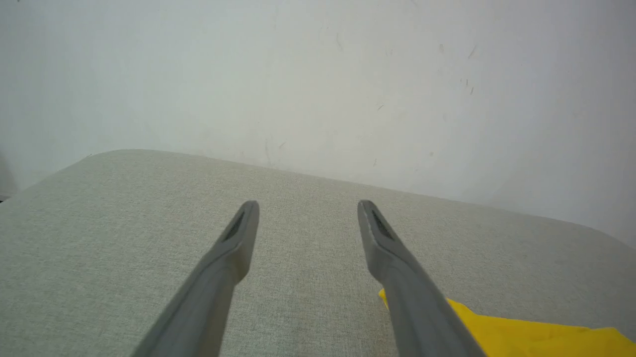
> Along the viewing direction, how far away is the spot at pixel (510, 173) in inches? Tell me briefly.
23.9 inches or so.
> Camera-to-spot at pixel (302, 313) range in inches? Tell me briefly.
Somewhere near 7.9 inches.
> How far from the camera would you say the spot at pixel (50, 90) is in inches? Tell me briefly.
Close to 20.9 inches.
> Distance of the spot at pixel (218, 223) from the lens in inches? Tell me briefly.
Its depth is about 11.1 inches.
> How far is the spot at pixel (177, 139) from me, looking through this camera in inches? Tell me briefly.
Estimated at 23.0 inches.
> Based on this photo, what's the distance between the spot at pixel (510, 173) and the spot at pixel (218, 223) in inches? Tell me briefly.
Just about 27.1 inches.
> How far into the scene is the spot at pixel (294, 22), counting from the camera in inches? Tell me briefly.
17.5 inches, roughly.
